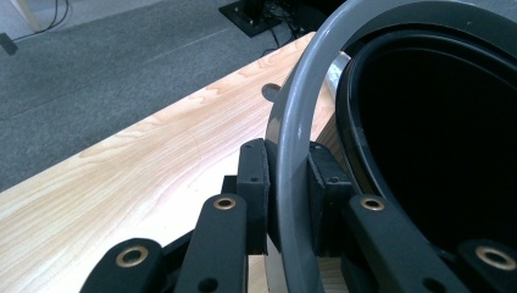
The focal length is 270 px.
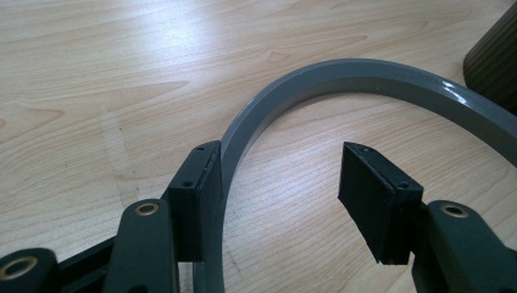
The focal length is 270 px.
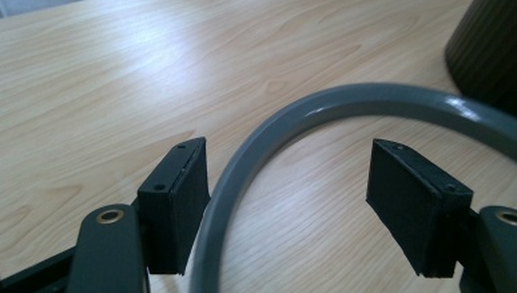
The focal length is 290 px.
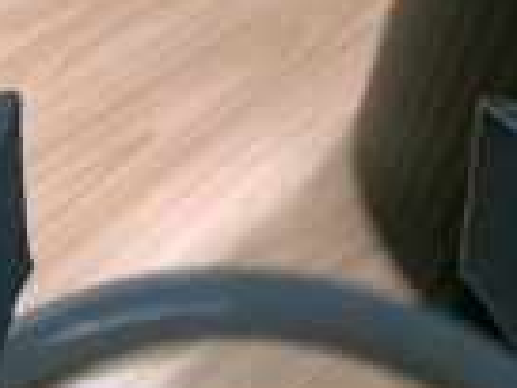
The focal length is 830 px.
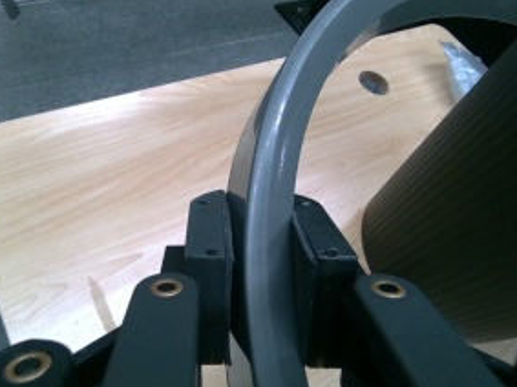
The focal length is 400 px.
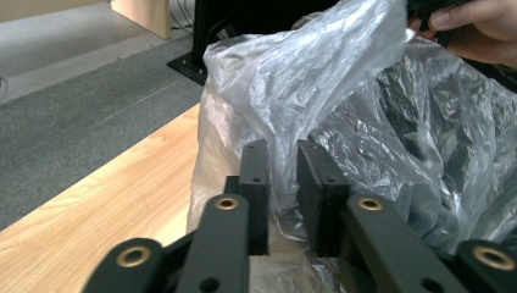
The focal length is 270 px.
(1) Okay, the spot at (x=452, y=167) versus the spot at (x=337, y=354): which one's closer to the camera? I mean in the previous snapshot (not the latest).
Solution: spot at (x=337, y=354)
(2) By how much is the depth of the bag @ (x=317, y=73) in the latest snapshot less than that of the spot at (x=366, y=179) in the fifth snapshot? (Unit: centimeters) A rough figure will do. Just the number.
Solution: 36
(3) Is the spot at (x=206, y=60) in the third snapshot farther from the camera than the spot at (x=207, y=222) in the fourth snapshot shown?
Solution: No.
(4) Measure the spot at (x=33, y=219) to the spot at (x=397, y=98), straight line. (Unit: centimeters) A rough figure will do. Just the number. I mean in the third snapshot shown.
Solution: 24
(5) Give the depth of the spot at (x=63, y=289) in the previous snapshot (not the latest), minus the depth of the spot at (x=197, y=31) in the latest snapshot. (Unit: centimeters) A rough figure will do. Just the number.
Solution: -124
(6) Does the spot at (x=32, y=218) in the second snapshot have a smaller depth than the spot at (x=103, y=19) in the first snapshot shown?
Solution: Yes.
